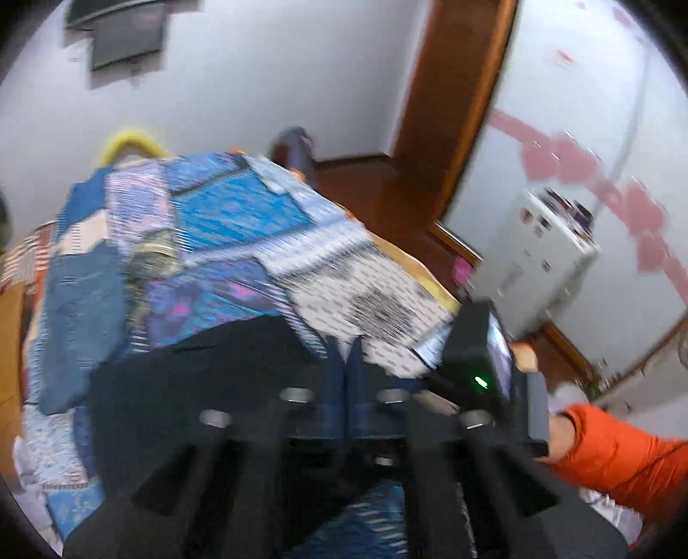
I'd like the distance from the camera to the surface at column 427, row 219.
About 1.69 m
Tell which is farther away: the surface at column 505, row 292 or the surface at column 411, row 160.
The surface at column 411, row 160
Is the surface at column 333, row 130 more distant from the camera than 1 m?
Yes
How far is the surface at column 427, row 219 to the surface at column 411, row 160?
About 0.75 m
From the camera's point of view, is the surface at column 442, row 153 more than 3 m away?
No
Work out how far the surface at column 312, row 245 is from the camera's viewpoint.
About 0.47 m
